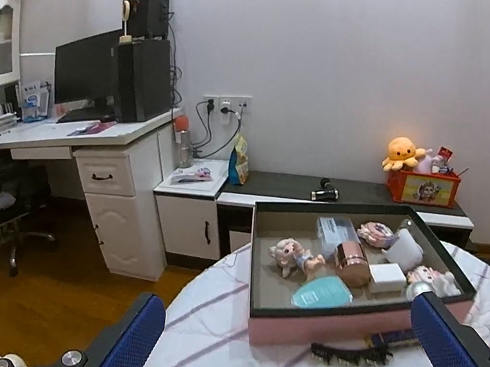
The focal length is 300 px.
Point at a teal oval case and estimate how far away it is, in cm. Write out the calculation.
Location: (323, 293)
Edge pixels: (293, 292), (350, 291)
Size in the image = sqrt((350 - 293)^2 + (292 - 291)^2) = 57 px
Actual size ≈ 6.7 cm
Depth = focal length * actual size / size in the image = 300 * 6.7 / 57 = 35.3 cm
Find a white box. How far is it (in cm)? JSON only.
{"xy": [387, 277], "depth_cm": 38.6}
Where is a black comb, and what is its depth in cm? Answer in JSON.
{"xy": [351, 356], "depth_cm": 29.4}
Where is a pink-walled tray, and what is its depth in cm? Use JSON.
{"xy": [356, 328], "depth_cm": 31.0}
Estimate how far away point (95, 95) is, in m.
1.285
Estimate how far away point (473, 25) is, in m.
1.080
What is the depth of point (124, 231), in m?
1.208
